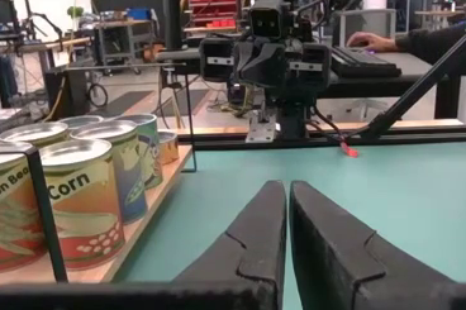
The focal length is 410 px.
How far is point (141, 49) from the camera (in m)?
5.203
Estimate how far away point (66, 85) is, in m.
4.144
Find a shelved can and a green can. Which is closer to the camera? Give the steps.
Shelved can: pixel (77, 167), depth ≈ 33.4 cm
Green can: pixel (151, 148), depth ≈ 50.0 cm
Depths: 33.4 < 50.0
Closer: shelved can
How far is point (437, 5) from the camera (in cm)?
471.8
